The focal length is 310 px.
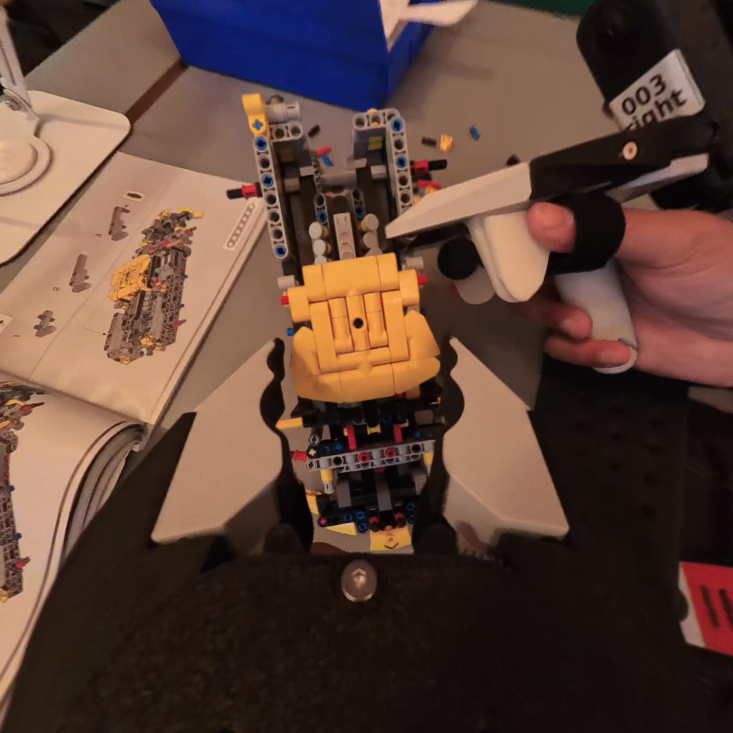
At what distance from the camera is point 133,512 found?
63mm

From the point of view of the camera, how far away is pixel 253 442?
0.261 feet

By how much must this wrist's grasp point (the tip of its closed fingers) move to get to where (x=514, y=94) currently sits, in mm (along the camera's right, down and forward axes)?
(178, -312, 217)

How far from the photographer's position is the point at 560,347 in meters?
0.20

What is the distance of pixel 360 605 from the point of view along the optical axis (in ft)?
0.15

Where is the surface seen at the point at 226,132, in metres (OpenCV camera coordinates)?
(-0.158, -0.264, 0.348)

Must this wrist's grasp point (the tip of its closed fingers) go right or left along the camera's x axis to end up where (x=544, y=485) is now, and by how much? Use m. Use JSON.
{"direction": "right", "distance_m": 0.040}

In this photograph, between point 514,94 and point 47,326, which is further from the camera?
point 514,94

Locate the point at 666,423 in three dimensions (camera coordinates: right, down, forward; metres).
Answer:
(0.215, 0.041, 0.220)

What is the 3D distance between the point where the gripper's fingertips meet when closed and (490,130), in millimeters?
351

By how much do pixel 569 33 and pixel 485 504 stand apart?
639 millimetres

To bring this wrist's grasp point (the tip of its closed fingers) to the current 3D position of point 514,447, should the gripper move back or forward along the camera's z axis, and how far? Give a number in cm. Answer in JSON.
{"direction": "back", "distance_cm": 7.4}

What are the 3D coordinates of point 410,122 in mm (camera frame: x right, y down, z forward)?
(51, -281, 354)

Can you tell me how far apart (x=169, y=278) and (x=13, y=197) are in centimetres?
19.9

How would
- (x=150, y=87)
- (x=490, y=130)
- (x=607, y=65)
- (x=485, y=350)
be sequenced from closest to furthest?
(x=607, y=65) < (x=485, y=350) < (x=490, y=130) < (x=150, y=87)

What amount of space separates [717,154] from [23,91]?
0.58 meters

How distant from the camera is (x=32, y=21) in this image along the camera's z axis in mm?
1411

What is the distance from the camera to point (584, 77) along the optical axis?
1.250 ft

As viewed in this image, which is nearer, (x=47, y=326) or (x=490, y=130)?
(x=47, y=326)

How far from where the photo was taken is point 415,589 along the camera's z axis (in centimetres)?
4.9

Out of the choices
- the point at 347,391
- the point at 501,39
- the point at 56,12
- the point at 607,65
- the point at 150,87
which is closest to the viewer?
the point at 347,391

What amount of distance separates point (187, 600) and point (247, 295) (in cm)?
26.4

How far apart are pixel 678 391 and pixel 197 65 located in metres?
0.61

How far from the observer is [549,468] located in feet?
0.24

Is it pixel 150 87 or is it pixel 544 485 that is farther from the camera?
pixel 150 87

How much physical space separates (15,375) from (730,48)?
19.17 inches

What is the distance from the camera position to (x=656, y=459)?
0.694 ft
